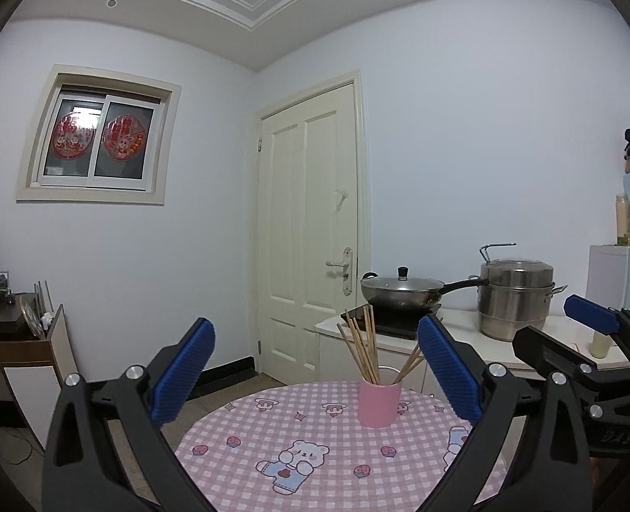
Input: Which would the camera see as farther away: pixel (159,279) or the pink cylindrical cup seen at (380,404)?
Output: Pixel (159,279)
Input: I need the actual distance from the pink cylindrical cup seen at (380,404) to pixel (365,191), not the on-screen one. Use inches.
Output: 41.3 in
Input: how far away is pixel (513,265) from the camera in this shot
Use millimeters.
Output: 592 mm
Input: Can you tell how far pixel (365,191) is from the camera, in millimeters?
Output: 1252 mm
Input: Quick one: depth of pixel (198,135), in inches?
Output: 59.3 in
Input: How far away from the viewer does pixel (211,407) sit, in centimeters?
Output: 134.2 cm
